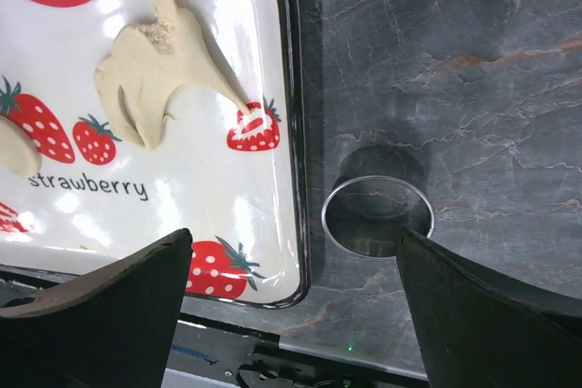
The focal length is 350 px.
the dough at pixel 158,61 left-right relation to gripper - Left
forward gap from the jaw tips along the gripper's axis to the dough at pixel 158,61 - 9 cm
